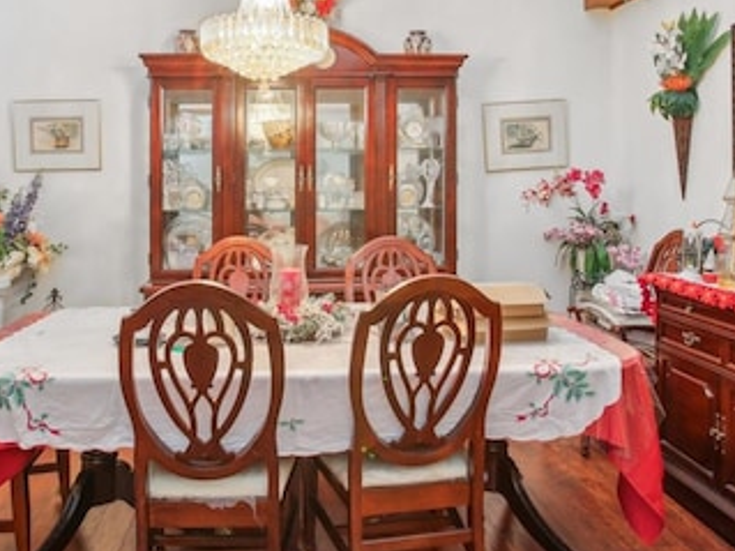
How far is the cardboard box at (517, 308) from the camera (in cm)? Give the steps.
Edge pixels: (480, 289), (542, 290)
True span ≈ 20.2 cm
Span in the image = sqrt((542 - 480)^2 + (290 - 289)^2) = 62 px
Focal length ≈ 700 px
Distance from the camera = focal length * true span / span in the image = 700 * 20.2 / 62 = 228.1 cm
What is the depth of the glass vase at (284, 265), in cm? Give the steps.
Edge pixels: (291, 236), (294, 306)
True span ≈ 24.3 cm
Span in the image = sqrt((294 - 291)^2 + (306 - 236)^2) = 70 px
Distance from the camera = focal length * true span / span in the image = 700 * 24.3 / 70 = 243.0 cm
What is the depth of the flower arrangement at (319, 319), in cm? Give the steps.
Edge pixels: (276, 318), (353, 315)
True span ≈ 26.2 cm
Span in the image = sqrt((353 - 276)^2 + (318 - 315)^2) = 77 px
Distance from the camera = focal length * true span / span in the image = 700 * 26.2 / 77 = 238.2 cm
